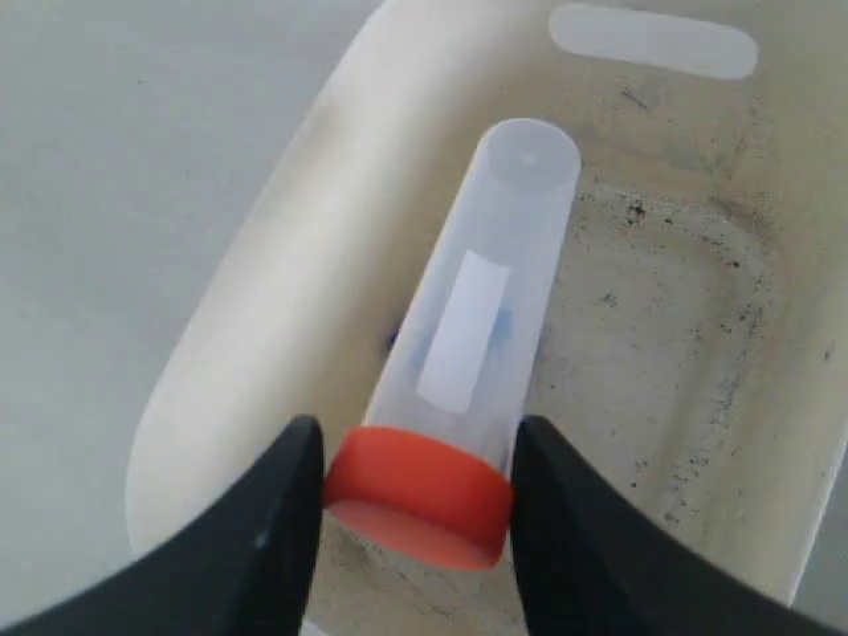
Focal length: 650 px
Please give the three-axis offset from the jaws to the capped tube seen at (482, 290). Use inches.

right: 0.5 / up: 0.9 / forward: 1.1

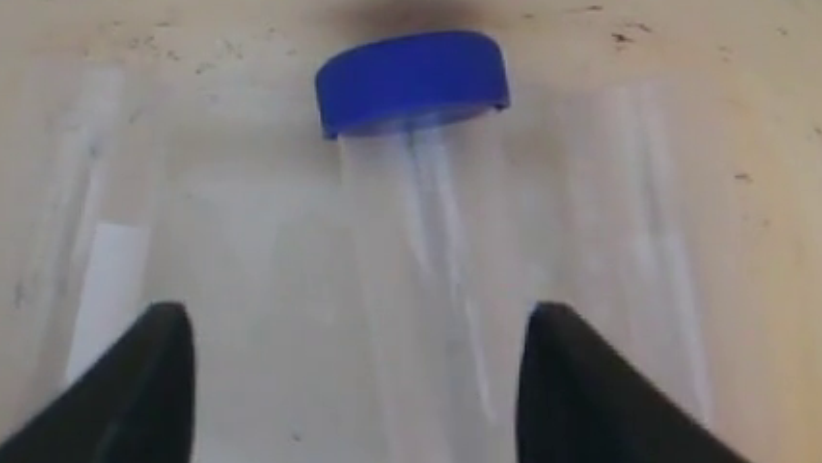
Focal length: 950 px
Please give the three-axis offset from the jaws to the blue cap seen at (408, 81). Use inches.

right: 0.4 / up: 0.7 / forward: 2.4

